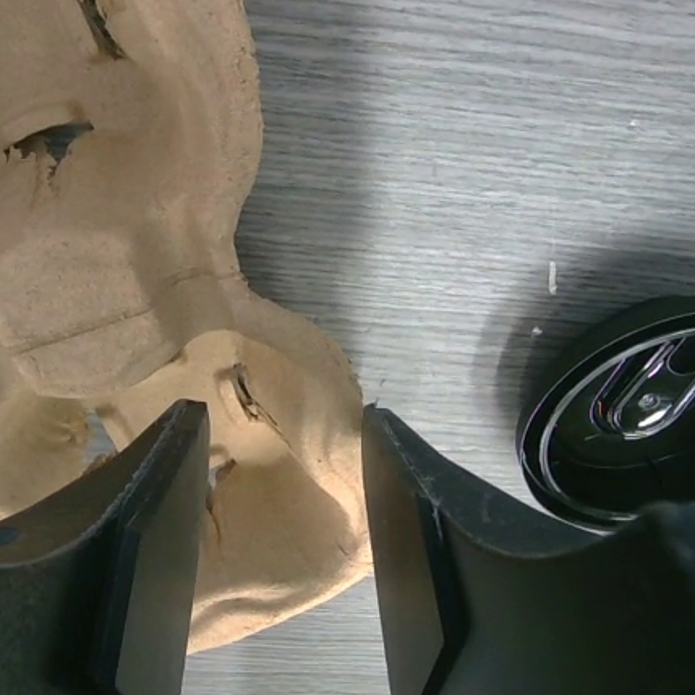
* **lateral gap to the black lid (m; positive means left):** -0.12
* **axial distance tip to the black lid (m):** 0.03
